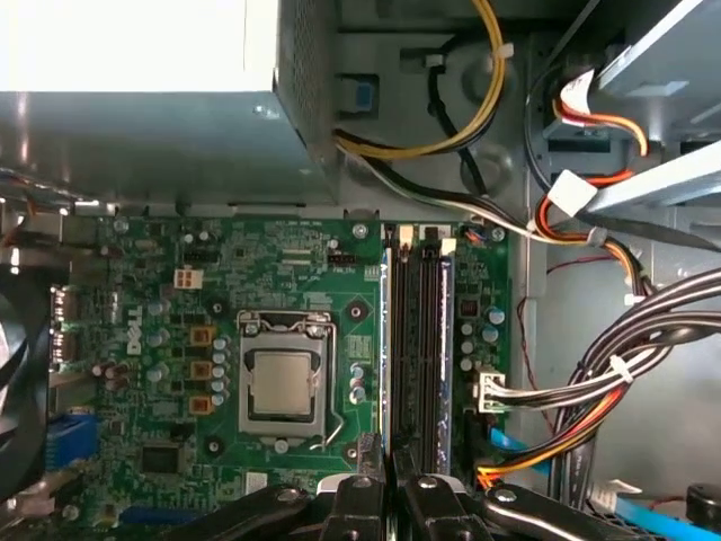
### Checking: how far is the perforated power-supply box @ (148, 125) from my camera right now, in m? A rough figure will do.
Its depth is about 0.12 m.

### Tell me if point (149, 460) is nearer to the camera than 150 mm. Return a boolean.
False

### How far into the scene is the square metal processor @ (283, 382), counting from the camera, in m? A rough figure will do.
Roughly 0.23 m from the viewpoint.

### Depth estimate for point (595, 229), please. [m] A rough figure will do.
Depth: 0.20 m.

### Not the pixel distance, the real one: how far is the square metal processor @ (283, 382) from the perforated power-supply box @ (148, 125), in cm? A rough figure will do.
My estimate is 15 cm.

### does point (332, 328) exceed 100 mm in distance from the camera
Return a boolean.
True

